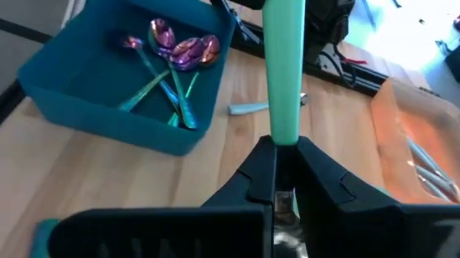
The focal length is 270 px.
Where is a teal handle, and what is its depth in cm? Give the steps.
Position in the image: (285, 45)
Edge pixels: (265, 50), (302, 50)
Apparent size = 302 - 265 = 37 px
Real size: about 1.3 cm
Depth = focal length * real size / apparent size = 270 * 1.3 / 37 = 9.5 cm
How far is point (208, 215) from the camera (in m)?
0.04
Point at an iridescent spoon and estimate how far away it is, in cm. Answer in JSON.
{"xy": [162, 39], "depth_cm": 41.0}
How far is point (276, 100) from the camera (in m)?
0.10
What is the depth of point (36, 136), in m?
0.28
